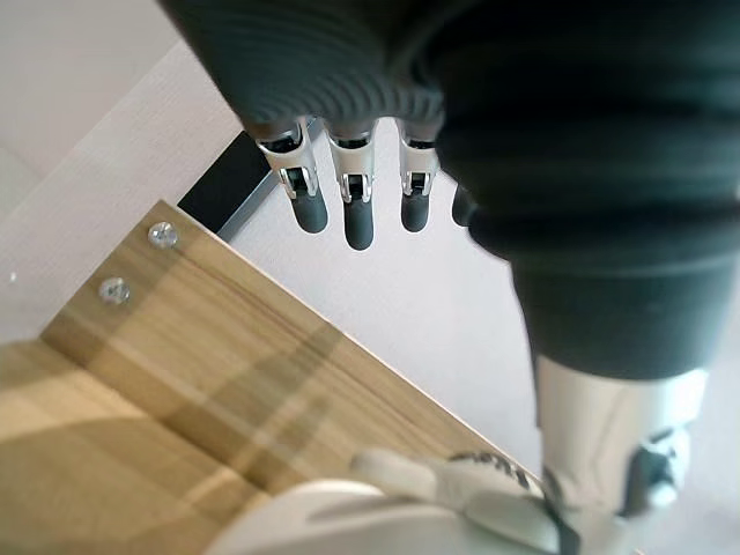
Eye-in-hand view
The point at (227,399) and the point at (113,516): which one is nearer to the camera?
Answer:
The point at (113,516)
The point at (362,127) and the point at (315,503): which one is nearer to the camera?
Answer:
The point at (362,127)
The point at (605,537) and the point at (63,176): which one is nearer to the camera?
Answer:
The point at (605,537)
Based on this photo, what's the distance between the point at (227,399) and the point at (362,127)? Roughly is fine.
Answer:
10 cm
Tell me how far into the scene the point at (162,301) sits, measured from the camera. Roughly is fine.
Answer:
12 cm
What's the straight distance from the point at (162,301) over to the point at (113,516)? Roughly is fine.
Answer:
6 cm
